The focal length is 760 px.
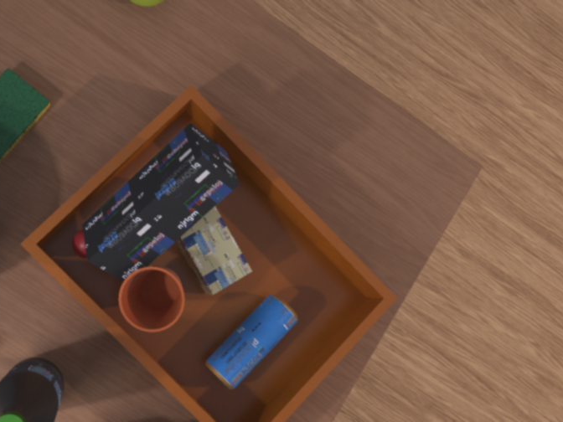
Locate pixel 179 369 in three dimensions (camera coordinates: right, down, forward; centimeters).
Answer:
(-13.9, 21.7, 104.1)

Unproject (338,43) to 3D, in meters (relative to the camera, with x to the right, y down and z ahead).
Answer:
(0.144, -0.428, 1.956)

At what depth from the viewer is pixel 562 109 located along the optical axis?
209.1cm

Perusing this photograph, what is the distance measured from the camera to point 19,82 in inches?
39.50

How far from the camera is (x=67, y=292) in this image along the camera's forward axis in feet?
3.339

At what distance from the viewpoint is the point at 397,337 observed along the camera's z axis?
1.924 m

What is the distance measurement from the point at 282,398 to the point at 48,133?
1.574 feet

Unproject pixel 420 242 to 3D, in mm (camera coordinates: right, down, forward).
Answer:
(207, 47, 1143)

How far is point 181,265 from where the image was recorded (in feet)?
3.458

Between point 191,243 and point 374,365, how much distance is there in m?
1.036

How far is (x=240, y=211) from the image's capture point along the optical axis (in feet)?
3.543

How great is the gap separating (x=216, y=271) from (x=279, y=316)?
0.353 feet

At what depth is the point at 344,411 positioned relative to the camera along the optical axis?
6.154ft

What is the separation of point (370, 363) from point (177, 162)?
115.2cm

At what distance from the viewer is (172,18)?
1084mm

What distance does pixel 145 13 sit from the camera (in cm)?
107.6

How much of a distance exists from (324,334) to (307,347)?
0.032 metres
